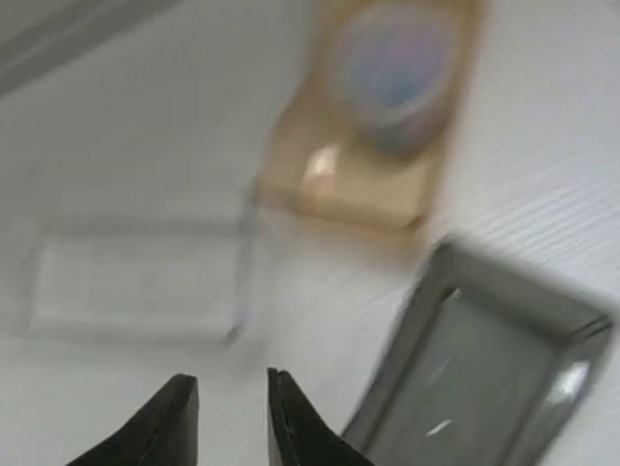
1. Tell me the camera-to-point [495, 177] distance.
36.4 centimetres
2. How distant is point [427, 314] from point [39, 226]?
24.2 centimetres
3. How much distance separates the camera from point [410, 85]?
32.9 centimetres
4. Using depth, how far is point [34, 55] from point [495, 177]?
31.0 centimetres
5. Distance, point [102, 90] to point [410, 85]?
20.5 centimetres
